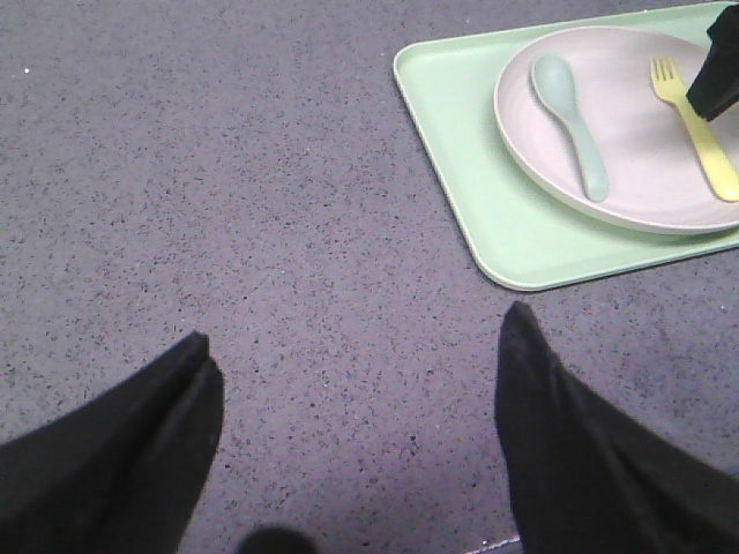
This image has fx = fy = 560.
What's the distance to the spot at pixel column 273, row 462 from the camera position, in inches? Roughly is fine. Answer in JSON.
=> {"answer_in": 12}
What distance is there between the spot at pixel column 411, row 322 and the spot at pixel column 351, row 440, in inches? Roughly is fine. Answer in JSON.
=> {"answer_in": 3}
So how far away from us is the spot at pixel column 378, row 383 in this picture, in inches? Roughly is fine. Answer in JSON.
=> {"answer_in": 13}
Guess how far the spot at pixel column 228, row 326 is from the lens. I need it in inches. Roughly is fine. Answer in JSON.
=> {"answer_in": 14}
